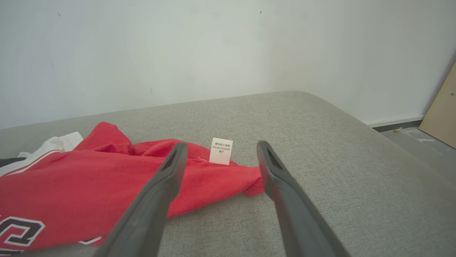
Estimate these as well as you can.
<question>Say how far the cloth at (67, 198) is from the small white label at (222, 145). No need to be exact.</question>
<answer>17 centimeters</answer>
